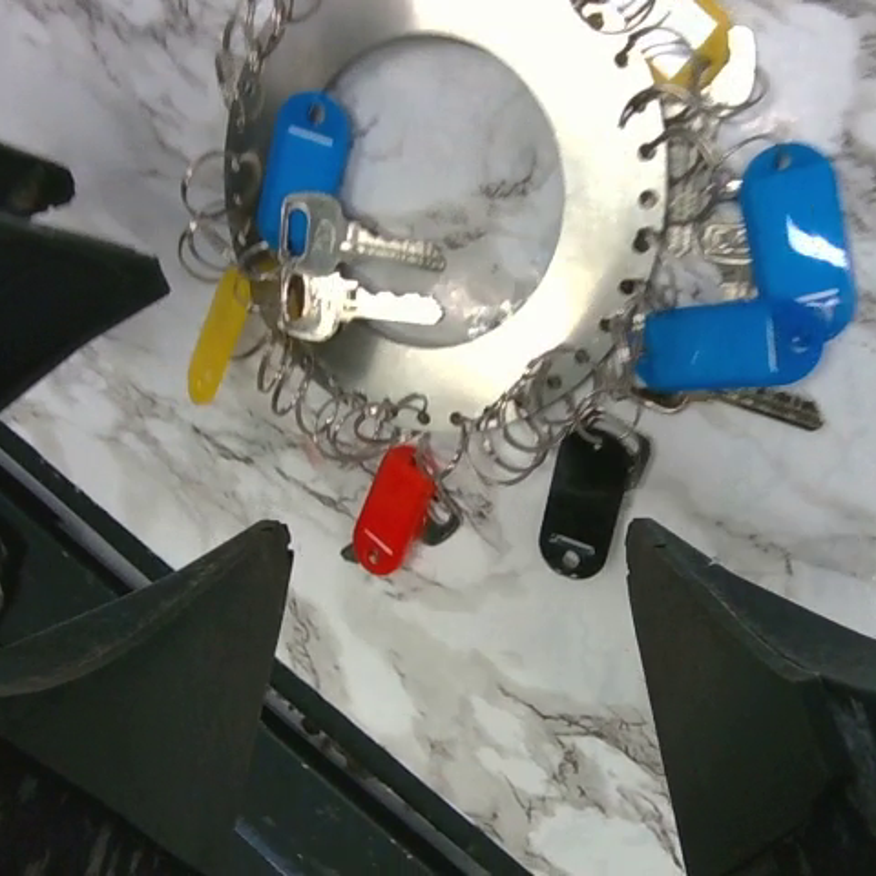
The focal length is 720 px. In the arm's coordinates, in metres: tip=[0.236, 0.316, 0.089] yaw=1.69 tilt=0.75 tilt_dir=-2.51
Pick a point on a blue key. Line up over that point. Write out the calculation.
Blue key: at (796, 229)
Spot straight below the gripper: (562, 456)
Offset right in the picture ≈ 0.060 m
Offset up in the picture ≈ 0.062 m
Picture right, in the arm's axes = (cos(yaw), sin(yaw)) = (cos(1.69), sin(1.69)) = (-0.119, 0.993)
Picture up, in the arm's axes = (-sin(yaw), cos(yaw)) = (-0.993, -0.119)
Move = offset right × picture right + offset up × picture up = 0.060 × (-0.119, 0.993) + 0.062 × (-0.993, -0.119) = (-0.069, 0.052) m
Goal = tip + move = (0.236, 0.316) + (-0.069, 0.052) = (0.167, 0.368) m
Distance to move = √((-0.069)² + 0.052²) = 0.086 m
Already lined up (within 0.02 m)? 0.086 ≥ 0.02, so no
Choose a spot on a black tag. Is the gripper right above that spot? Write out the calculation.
Black tag: at (594, 464)
Spot straight below the gripper: (562, 456)
Offset right in the picture ≈ 0.010 m
Offset up in the picture ≈ -0.001 m
Picture right, in the arm's axes = (cos(yaw), sin(yaw)) = (cos(1.69), sin(1.69)) = (-0.119, 0.993)
Picture up, in the arm's axes = (-sin(yaw), cos(yaw)) = (-0.993, -0.119)
Move = offset right × picture right + offset up × picture up = 0.010 × (-0.119, 0.993) + (-0.001) × (-0.993, -0.119) = (0.000, 0.010) m
Goal = tip + move = (0.236, 0.316) + (0.000, 0.010) = (0.236, 0.326) m
Distance to move = √(0.000² + 0.010²) = 0.010 m
Lined up (within 0.02 m)? 0.010 < 0.02, so yes
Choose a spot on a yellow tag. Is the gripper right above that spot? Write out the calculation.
Yellow tag: at (225, 323)
Spot straight below the gripper: (562, 456)
Offset right in the picture ≈ -0.109 m
Offset up in the picture ≈ 0.038 m
Picture right, in the arm's axes = (cos(yaw), sin(yaw)) = (cos(1.69), sin(1.69)) = (-0.119, 0.993)
Picture up, in the arm's axes = (-sin(yaw), cos(yaw)) = (-0.993, -0.119)
Move = offset right × picture right + offset up × picture up = -0.109 × (-0.119, 0.993) + 0.038 × (-0.993, -0.119) = (-0.025, -0.113) m
Goal = tip + move = (0.236, 0.316) + (-0.025, -0.113) = (0.211, 0.203) m
Distance to move = √((-0.025)² + (-0.113)²) = 0.116 m
Lined up (within 0.02 m)? 0.116 ≥ 0.02, so no
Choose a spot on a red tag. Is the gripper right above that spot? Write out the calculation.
Red tag: at (395, 511)
Spot straight below the gripper: (562, 456)
Offset right in the picture ≈ -0.056 m
Offset up in the picture ≈ -0.023 m
Picture right, in the arm's axes = (cos(yaw), sin(yaw)) = (cos(1.69), sin(1.69)) = (-0.119, 0.993)
Picture up, in the arm's axes = (-sin(yaw), cos(yaw)) = (-0.993, -0.119)
Move = offset right × picture right + offset up × picture up = -0.056 × (-0.119, 0.993) + (-0.023) × (-0.993, -0.119) = (0.030, -0.053) m
Goal = tip + move = (0.236, 0.316) + (0.030, -0.053) = (0.266, 0.263) m
Distance to move = √(0.030² + (-0.053)²) = 0.061 m
Lined up (within 0.02 m)? 0.061 ≥ 0.02, so no
